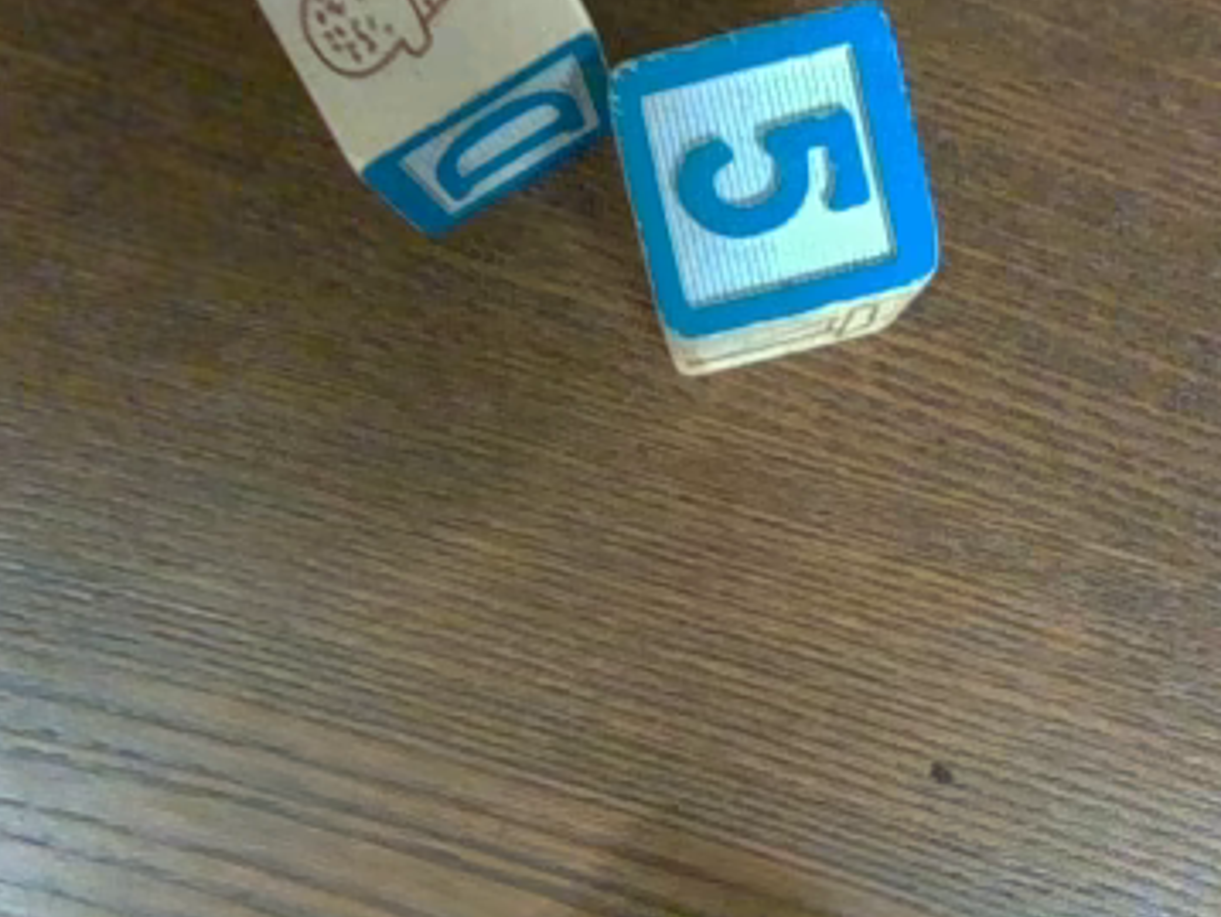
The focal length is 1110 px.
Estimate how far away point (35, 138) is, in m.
0.152
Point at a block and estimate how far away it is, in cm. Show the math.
Position in the image: (758, 114)
Edge pixels: (640, 222), (921, 154)
Span in the image = sqrt((921 - 640)**2 + (222 - 154)**2) = 289 px
Physical span ~ 3.1 cm
Depth = focal length * physical span / span in the image = 1110 * 3.1 / 289 = 11.9 cm
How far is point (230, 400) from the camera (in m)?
0.153
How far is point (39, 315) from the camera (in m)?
0.153
